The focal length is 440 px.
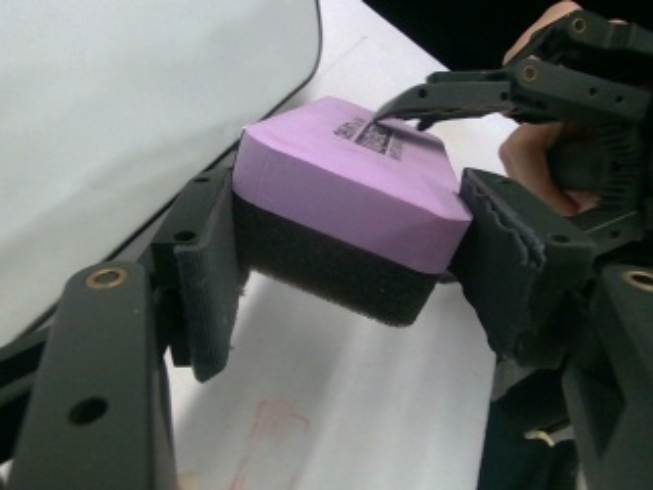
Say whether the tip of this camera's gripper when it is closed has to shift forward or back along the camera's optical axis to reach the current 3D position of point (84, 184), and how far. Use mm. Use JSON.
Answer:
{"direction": "forward", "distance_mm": 40}

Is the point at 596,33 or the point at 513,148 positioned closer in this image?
the point at 596,33

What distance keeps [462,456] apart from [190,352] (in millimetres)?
192

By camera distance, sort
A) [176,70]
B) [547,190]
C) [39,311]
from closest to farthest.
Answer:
[39,311]
[176,70]
[547,190]

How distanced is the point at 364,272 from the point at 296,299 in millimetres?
133

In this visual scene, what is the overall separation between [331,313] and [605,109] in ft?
0.485

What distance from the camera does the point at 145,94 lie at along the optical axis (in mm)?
166

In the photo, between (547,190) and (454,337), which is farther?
(454,337)

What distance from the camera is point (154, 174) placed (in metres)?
0.175

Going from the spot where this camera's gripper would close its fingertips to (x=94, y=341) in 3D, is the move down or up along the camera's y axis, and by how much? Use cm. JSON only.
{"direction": "down", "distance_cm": 1.7}

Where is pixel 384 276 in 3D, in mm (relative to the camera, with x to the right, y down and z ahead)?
(13, 7, 96)

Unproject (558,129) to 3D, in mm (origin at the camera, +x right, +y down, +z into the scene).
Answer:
(101, -50, 194)

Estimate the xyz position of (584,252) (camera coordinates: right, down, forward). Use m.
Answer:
(0.041, 0.001, 0.070)

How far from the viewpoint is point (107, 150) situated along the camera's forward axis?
15.4 cm

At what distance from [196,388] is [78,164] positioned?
0.317ft

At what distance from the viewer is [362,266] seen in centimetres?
9.7

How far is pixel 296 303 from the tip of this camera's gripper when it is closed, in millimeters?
123

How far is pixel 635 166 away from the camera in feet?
0.522

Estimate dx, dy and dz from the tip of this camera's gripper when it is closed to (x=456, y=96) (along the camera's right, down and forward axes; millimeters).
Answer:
(39, -43, 36)

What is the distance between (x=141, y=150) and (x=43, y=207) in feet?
0.144

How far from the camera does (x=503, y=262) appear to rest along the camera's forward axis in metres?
0.082

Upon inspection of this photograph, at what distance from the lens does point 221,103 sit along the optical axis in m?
0.207

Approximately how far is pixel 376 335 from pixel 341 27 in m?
0.294

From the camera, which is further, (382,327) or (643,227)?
(382,327)

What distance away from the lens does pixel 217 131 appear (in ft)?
0.681

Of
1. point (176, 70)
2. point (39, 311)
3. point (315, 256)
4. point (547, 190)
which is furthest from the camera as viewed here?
point (547, 190)

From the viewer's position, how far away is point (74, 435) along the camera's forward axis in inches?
1.73
